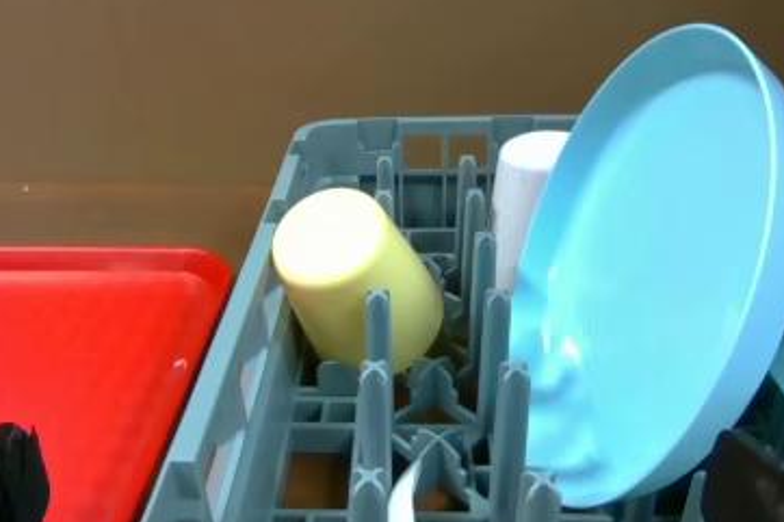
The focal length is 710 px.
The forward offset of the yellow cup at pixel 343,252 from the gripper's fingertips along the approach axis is 0.203 m.
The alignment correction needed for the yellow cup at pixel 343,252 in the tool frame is 0.012 m to the left and 0.078 m down.
